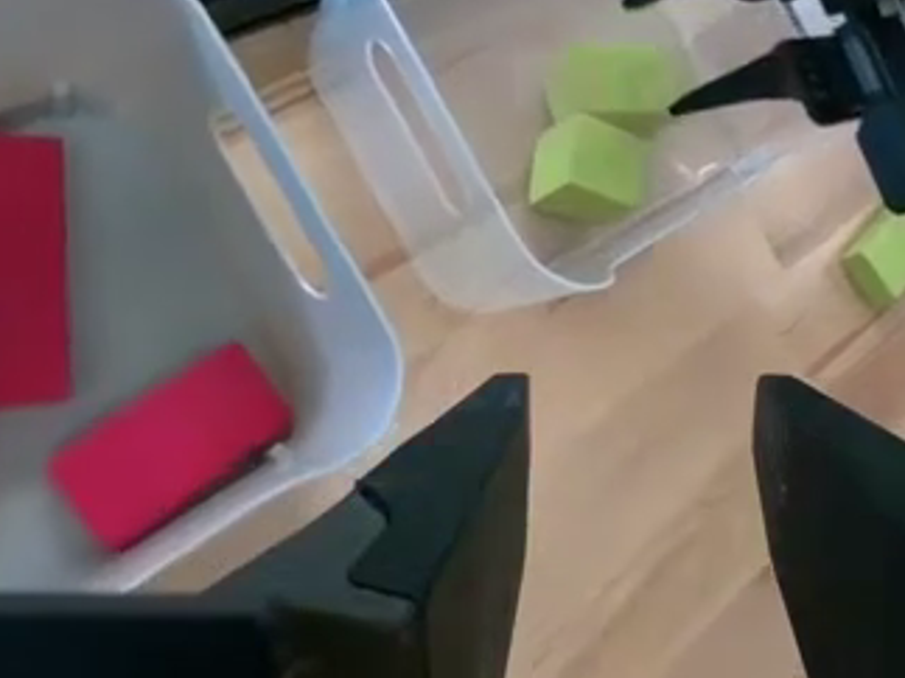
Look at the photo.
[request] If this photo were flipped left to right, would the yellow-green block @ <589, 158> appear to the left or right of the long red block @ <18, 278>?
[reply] left
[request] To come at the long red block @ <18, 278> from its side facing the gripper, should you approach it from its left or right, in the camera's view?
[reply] right
